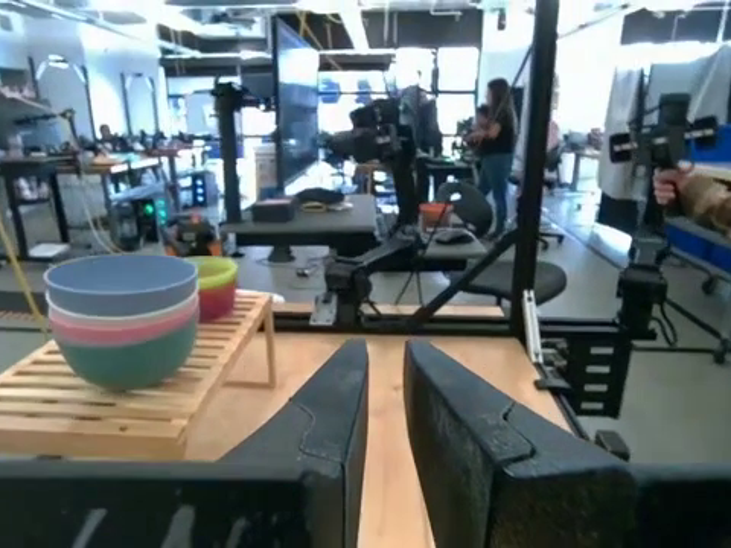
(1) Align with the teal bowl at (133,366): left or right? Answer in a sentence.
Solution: In the photo, the teal bowl at (133,366) is found to the left of the gripper.
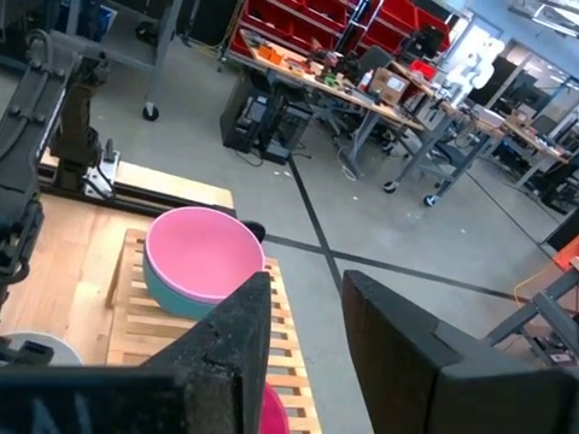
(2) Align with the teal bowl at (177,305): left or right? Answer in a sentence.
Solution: In the photo, the teal bowl at (177,305) is found to the left of the gripper.
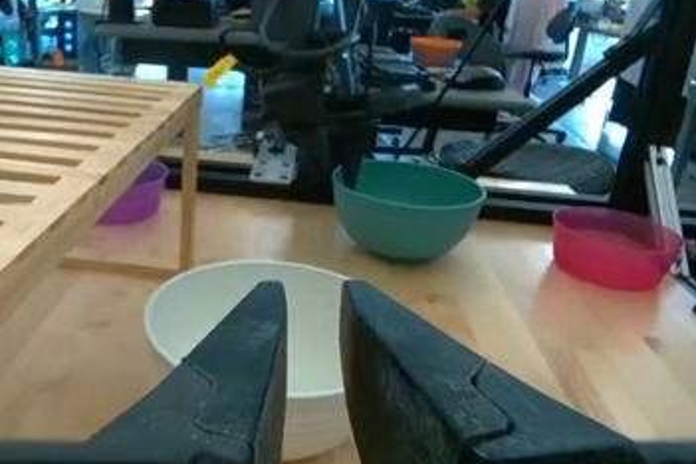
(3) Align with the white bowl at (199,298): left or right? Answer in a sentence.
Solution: In the photo, the white bowl at (199,298) is found to the left of the gripper.
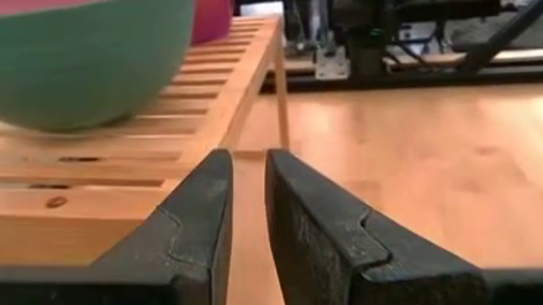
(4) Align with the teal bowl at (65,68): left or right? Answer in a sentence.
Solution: In the photo, the teal bowl at (65,68) is found to the left of the gripper.
